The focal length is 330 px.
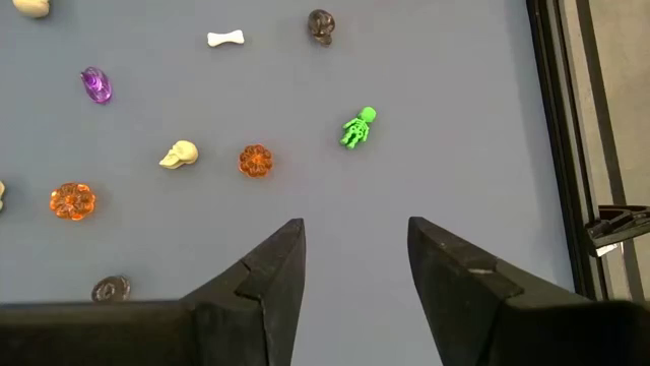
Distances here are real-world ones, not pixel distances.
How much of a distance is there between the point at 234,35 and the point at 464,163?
0.209m

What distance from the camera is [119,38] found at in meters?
0.220

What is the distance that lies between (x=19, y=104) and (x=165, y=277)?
0.141m

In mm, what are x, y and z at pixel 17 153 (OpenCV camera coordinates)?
(-190, -17, 202)

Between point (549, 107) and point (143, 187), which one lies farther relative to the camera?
point (549, 107)

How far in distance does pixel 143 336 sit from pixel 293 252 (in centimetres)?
4.9

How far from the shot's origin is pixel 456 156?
277 mm

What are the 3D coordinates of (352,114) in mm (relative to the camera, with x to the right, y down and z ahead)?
(22, -52, 257)

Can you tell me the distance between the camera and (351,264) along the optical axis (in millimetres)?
250

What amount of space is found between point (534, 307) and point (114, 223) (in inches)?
9.21

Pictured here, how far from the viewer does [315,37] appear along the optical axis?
250 millimetres

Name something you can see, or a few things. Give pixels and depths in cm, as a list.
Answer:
- green skeleton (355, 126): 24.8 cm

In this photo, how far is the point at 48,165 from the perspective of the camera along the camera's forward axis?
8.11 inches

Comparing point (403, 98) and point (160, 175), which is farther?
point (403, 98)

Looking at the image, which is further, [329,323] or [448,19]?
[448,19]

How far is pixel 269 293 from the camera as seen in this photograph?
0.064 meters

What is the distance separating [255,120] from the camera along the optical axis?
239 millimetres

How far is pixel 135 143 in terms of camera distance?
0.718ft
